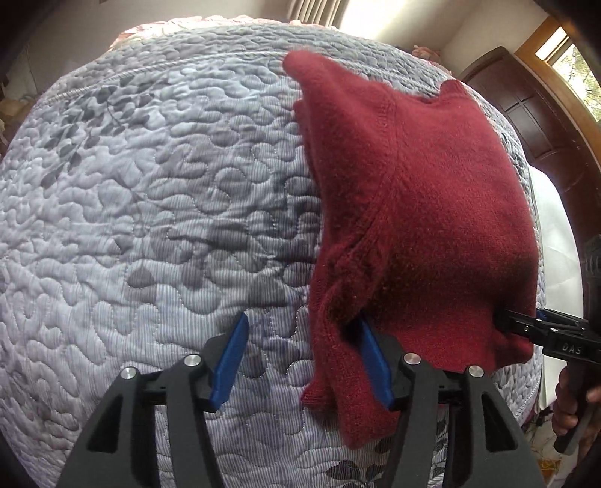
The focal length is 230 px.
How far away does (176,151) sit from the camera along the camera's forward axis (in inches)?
6.25

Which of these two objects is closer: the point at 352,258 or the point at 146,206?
the point at 352,258

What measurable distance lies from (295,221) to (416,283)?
9.1 centimetres

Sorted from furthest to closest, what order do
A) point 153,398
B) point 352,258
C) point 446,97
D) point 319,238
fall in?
point 446,97, point 319,238, point 352,258, point 153,398

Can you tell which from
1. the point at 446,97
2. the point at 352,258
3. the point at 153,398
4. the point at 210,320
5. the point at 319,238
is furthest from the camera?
the point at 446,97

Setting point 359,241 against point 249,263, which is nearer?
point 359,241

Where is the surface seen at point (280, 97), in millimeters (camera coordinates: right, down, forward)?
(-21, -160, 193)

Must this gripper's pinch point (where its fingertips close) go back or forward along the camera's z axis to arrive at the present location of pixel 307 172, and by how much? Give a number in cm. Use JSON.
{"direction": "forward", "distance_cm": 4.5}

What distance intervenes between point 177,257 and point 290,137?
5.33 inches

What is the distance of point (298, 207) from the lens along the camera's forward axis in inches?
6.49

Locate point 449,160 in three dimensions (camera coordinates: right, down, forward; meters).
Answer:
(0.096, -0.061, 0.118)

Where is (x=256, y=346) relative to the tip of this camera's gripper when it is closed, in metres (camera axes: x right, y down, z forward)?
(-0.027, 0.022, 0.002)

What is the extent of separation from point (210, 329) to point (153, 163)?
0.14 m

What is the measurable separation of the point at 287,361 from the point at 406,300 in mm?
81

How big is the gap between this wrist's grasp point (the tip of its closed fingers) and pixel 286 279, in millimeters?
28

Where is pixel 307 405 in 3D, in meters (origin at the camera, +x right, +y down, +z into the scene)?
(0.004, 0.094, 0.121)

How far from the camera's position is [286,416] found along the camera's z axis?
0.391 feet

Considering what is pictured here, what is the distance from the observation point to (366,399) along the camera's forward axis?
0.317 ft

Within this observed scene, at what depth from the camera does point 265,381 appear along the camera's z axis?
12.5 cm

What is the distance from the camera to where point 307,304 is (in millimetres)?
148

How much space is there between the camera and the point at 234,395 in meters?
0.12

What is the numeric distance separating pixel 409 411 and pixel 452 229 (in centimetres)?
9.5

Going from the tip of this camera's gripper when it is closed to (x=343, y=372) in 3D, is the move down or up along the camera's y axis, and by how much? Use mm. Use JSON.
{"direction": "down", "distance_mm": 23}

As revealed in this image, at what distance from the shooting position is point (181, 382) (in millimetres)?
60

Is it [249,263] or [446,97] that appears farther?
[446,97]

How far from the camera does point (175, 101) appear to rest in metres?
0.17
